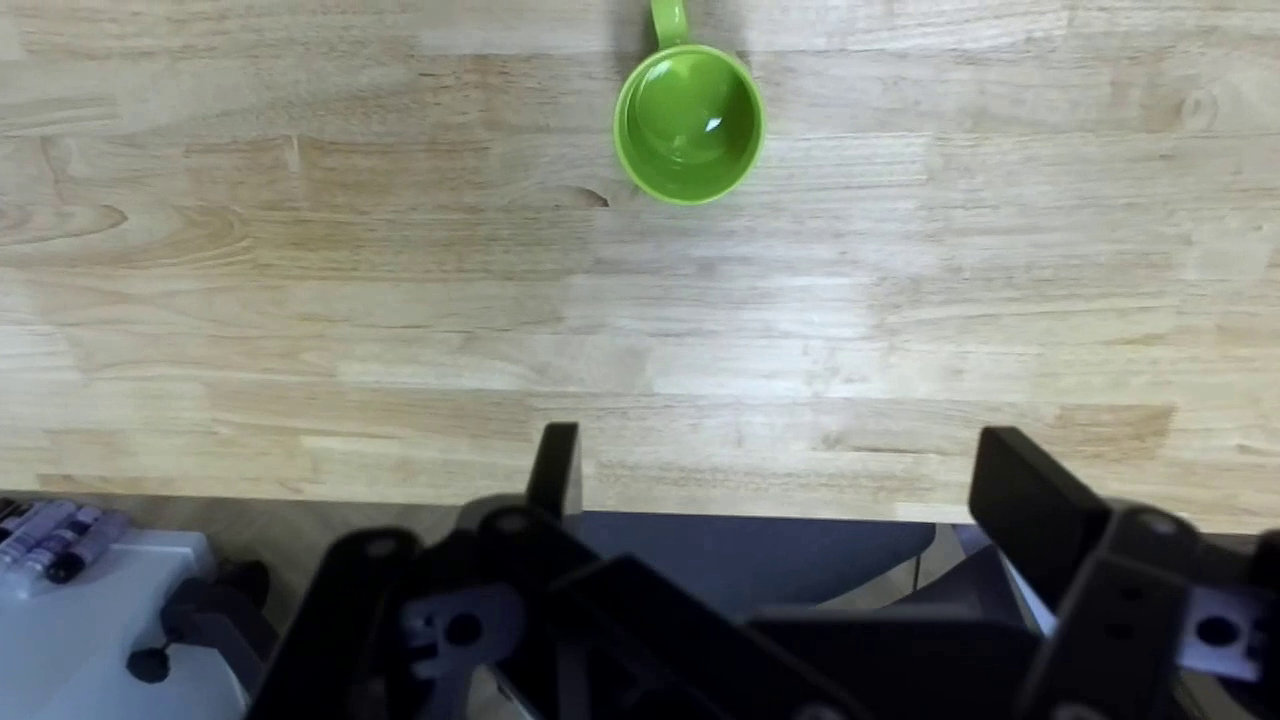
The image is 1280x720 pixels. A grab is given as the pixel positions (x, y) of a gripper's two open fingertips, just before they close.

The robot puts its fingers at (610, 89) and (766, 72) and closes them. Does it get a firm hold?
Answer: Yes

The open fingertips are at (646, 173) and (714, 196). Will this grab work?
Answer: No

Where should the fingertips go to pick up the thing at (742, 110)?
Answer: [[613, 83], [769, 87]]

